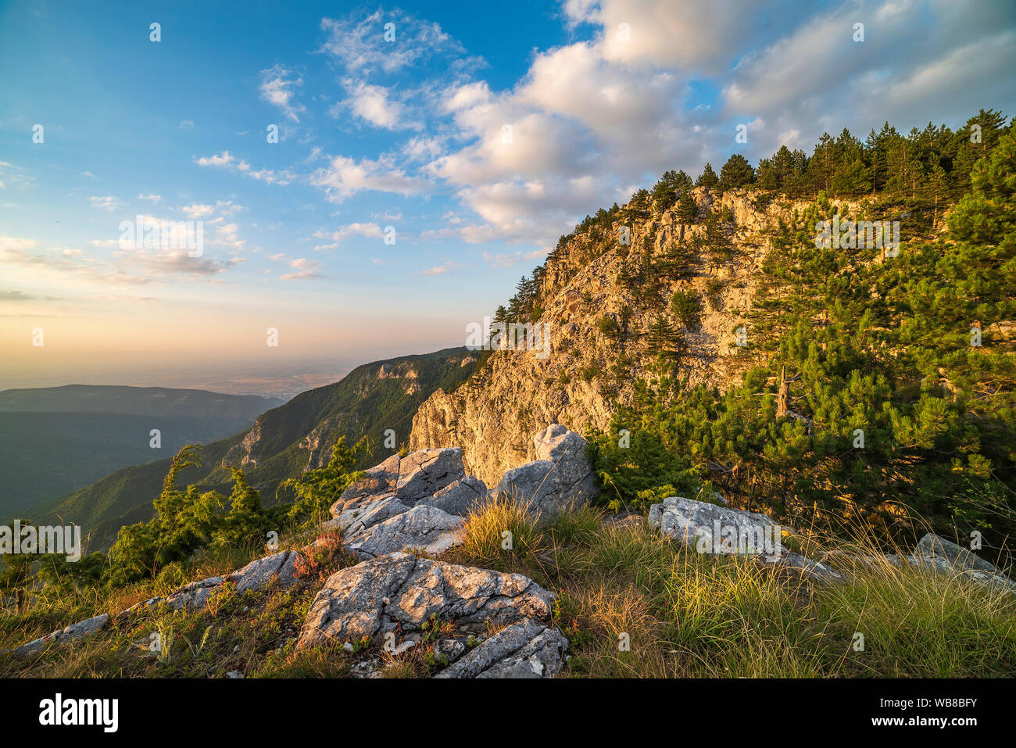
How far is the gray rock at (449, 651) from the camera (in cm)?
331.1
